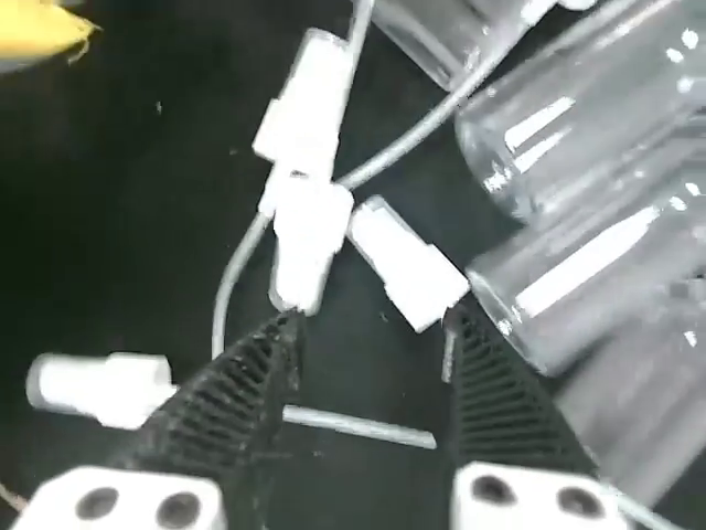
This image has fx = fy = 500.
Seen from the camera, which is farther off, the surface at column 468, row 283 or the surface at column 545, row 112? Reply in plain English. The farther one is the surface at column 468, row 283.
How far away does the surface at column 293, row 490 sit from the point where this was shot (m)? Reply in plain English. I'd estimate 0.188 m.
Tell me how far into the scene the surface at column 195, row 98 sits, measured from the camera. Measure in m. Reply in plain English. Approximately 0.167 m.
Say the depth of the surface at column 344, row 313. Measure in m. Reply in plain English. 0.182 m from the camera.
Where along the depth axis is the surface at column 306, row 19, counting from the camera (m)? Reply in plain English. The depth is 0.167 m.
